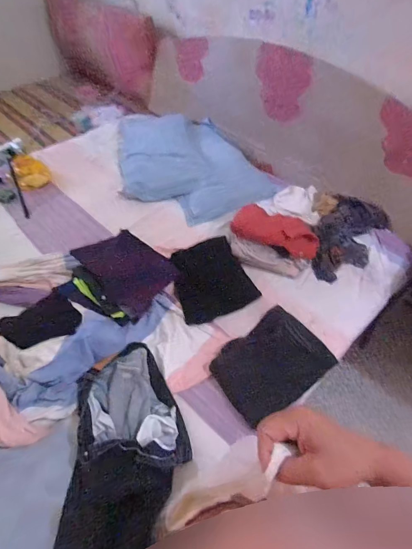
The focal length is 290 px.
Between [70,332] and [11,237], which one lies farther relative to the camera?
[11,237]

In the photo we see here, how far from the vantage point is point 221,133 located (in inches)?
63.84

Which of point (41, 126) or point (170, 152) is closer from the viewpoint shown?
point (170, 152)

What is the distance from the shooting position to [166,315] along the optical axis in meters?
0.992

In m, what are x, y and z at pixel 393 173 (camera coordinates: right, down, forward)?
(0.796, -0.428, 1.228)

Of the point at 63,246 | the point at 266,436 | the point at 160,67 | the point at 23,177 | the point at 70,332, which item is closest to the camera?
the point at 266,436

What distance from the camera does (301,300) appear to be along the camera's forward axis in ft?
3.440

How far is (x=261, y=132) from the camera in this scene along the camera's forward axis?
5.013 feet

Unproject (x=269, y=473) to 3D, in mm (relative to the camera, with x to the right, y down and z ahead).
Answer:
(62, 194, 278)

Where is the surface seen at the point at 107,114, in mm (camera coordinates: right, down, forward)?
(-702, -1137, 2115)

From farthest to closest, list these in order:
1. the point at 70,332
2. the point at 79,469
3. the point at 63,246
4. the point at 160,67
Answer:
the point at 160,67 > the point at 63,246 > the point at 70,332 > the point at 79,469

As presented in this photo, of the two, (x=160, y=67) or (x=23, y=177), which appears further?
(x=160, y=67)

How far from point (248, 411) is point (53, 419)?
52.0 centimetres

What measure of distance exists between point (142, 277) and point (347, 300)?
29.85 inches

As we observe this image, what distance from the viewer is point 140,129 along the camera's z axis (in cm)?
158.4

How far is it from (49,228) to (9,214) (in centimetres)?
20.9

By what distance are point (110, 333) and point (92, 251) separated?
28.9 cm

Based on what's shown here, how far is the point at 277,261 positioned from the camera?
1.088 m

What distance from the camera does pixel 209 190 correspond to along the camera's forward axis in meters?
1.362

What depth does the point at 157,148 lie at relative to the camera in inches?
60.12

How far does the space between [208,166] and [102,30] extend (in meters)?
1.371

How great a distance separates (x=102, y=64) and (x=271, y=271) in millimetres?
2058

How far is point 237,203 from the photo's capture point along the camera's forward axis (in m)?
1.323
